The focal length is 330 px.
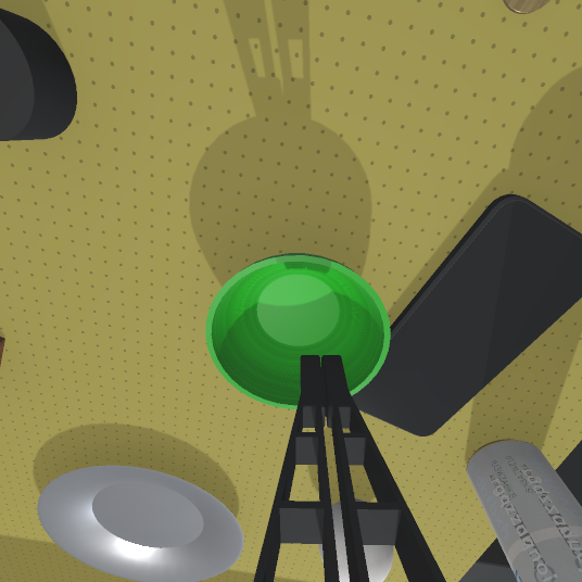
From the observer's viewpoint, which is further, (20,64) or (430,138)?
(430,138)

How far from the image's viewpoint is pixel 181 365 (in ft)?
0.720

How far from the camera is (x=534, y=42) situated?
0.449 ft

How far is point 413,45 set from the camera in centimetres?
13.9

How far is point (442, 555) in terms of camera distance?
309 mm

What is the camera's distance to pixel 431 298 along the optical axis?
181mm

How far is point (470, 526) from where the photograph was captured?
0.940ft

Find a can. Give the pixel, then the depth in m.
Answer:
[533, 518], 0.191 m

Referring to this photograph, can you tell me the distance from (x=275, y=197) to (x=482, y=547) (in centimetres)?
36.1

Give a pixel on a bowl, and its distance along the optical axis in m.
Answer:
(294, 326), 0.198 m

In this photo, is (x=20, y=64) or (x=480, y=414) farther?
(x=480, y=414)

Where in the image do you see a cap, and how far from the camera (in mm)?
(24, 79), 125 mm

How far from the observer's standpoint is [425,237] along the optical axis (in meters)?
0.175

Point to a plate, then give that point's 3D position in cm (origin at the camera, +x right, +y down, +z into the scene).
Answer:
(140, 524), at (-13.8, 21.4, 29.9)

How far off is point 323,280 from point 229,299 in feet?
0.171

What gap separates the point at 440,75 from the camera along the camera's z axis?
0.143 m

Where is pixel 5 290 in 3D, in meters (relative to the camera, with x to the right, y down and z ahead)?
(-0.174, 0.000, 0.199)

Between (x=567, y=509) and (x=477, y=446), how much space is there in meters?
0.058

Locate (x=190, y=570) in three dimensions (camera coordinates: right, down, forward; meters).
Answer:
(-0.096, 0.268, 0.314)

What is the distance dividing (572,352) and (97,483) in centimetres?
35.7

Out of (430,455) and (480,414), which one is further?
(430,455)

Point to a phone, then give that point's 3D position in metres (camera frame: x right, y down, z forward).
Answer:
(478,314), at (0.104, 0.013, 0.185)
